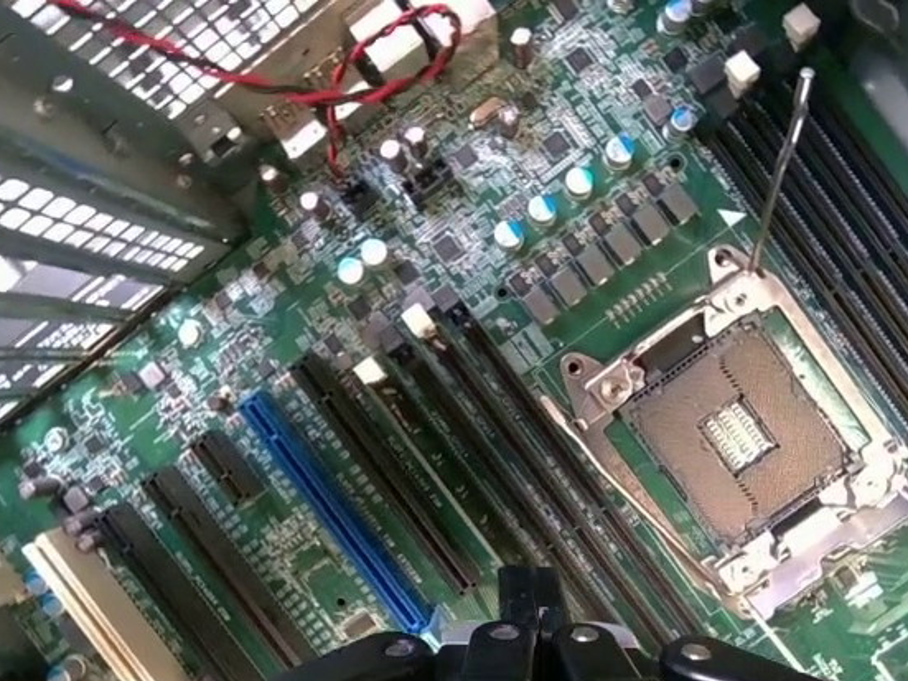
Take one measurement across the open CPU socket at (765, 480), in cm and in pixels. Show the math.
Physical size ≈ 8.9 cm
Edge pixels: (656, 329), (829, 568)
Apparent size = √((829 − 656)² + (568 − 329)²) = 295 px
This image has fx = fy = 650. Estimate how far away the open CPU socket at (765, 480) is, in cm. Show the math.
Depth = focal length × physical size ÷ apparent size = 650 × 8.9 ÷ 295 = 19.6 cm
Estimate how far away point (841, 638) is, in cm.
20.4
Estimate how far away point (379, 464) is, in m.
0.20
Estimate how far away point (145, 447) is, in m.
0.21
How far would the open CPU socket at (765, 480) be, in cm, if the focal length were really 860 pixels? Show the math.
Depth = focal length × physical size ÷ apparent size = 860 × 8.9 ÷ 295 = 25.9 cm
